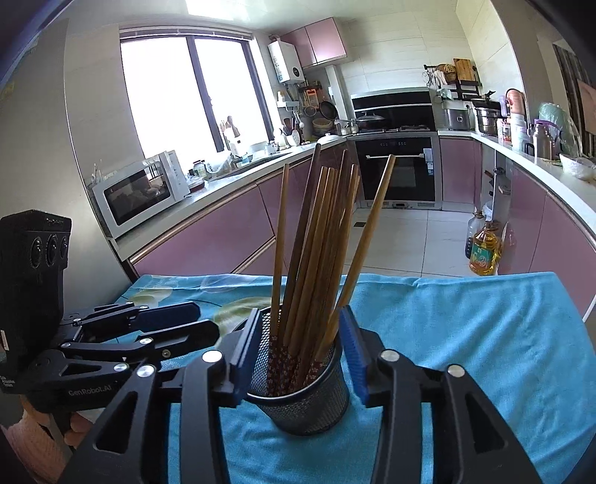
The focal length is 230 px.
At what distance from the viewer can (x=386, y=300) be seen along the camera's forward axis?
0.278 m

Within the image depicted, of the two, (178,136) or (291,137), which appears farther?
(291,137)

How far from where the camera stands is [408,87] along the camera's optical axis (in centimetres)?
169.6

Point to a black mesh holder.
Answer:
(298,395)

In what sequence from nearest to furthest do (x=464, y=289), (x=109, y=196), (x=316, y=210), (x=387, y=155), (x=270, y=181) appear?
(x=316, y=210) < (x=464, y=289) < (x=109, y=196) < (x=270, y=181) < (x=387, y=155)

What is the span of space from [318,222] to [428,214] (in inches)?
85.88

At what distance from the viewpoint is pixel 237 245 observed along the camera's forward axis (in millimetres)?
1032

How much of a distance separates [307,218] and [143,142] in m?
1.516

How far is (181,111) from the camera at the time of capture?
4.154 feet

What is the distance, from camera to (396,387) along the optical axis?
0.190 ft

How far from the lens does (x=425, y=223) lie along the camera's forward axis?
5.902 ft

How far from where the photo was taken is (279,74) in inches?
72.01

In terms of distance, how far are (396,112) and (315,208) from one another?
2.500 meters

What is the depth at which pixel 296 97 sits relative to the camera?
82.59 inches

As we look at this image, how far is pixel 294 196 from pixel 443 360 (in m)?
1.326

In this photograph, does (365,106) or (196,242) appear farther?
(365,106)

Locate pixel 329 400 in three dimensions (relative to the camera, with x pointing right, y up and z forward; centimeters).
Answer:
(2.2, -10.5, 14.5)

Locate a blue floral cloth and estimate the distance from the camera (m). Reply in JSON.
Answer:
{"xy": [466, 335], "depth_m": 0.195}

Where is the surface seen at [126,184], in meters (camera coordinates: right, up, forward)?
(-0.700, 0.296, 0.694)
